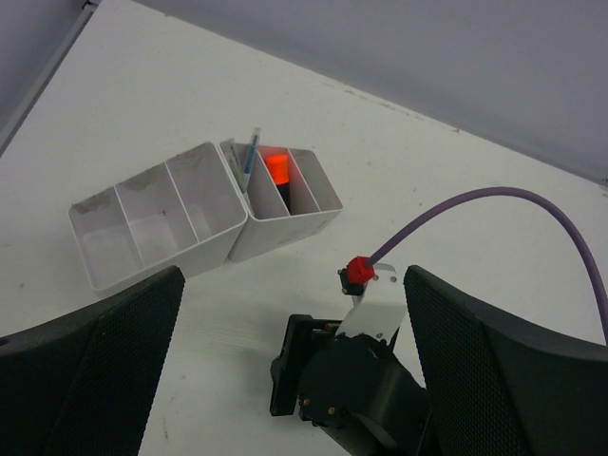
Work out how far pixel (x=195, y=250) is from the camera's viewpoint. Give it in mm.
I'd estimate 356 mm.
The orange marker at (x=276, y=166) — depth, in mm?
Somewhere near 436 mm.
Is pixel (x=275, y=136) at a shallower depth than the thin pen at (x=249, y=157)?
No
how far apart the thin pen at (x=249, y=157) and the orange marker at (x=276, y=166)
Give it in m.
Just about 0.039 m.
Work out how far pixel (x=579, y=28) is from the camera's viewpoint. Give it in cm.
56.5 cm.
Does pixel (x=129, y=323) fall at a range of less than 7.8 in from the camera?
Yes
